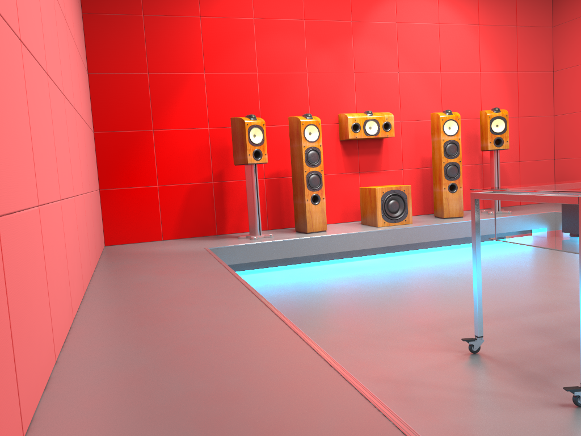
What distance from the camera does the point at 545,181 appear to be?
19.2 feet

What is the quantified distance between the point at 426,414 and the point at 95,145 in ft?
12.2

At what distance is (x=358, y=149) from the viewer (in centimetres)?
512

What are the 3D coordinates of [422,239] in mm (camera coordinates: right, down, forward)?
(1183, 196, 4511)

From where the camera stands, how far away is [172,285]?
2643 millimetres

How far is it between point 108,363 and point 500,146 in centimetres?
446

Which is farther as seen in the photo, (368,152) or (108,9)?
(368,152)

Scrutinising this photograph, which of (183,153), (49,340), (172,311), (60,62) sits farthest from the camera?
(183,153)

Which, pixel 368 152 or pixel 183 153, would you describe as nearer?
pixel 183 153

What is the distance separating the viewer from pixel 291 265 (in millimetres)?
4344

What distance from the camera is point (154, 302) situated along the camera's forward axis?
7.59 feet

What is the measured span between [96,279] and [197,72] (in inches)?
92.8

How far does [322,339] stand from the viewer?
2410 mm

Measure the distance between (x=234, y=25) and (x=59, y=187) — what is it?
10.3 ft

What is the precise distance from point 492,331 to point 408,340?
16.2 inches

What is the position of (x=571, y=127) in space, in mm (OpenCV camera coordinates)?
(3134, -1009, 5609)

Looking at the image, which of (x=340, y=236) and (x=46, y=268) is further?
(x=340, y=236)

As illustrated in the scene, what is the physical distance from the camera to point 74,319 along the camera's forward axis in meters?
2.10

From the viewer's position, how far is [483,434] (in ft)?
4.89

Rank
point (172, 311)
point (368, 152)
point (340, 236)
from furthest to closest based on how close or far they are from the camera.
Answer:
1. point (368, 152)
2. point (340, 236)
3. point (172, 311)

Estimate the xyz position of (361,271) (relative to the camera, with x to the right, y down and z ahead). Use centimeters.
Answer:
(55, 41, 392)

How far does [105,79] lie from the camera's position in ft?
14.3

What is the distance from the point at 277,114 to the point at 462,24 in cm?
230
